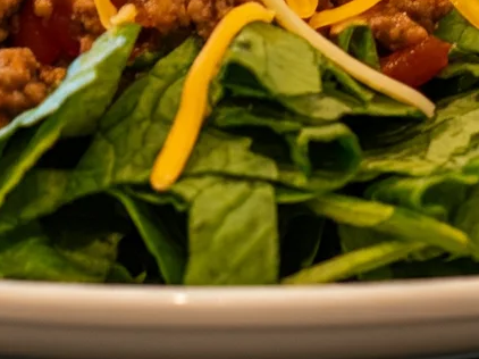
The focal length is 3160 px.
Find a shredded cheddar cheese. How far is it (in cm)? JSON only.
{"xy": [200, 94], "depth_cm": 52.7}
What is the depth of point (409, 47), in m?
0.55
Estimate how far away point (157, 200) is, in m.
0.52
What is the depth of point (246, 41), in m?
0.54
